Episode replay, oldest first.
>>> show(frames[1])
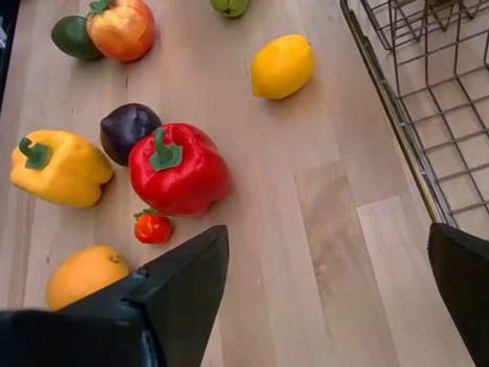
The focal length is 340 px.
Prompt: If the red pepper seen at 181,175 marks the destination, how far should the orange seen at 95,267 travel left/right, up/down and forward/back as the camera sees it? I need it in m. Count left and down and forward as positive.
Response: [-0.087, -0.081, -0.029]

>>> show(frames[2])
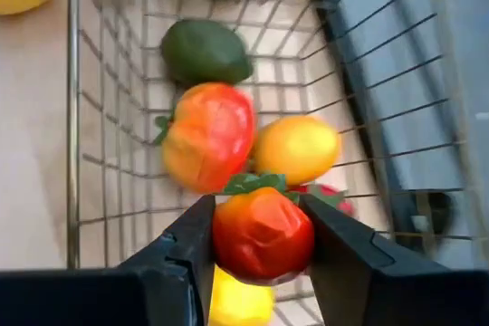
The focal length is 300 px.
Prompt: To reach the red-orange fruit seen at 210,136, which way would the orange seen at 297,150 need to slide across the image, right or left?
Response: left

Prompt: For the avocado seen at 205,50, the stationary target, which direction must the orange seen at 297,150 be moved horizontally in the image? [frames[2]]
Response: left

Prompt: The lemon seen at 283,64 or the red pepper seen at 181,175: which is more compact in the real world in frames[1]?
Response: lemon

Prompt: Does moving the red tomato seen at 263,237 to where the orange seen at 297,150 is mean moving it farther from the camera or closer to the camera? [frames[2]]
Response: farther

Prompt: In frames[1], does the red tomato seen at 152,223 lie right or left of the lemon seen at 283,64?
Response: left

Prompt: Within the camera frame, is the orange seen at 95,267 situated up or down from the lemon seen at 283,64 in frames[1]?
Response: down

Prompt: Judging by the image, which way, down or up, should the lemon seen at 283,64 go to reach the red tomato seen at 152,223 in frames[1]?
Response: down

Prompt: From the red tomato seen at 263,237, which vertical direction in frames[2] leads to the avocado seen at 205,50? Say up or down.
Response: up

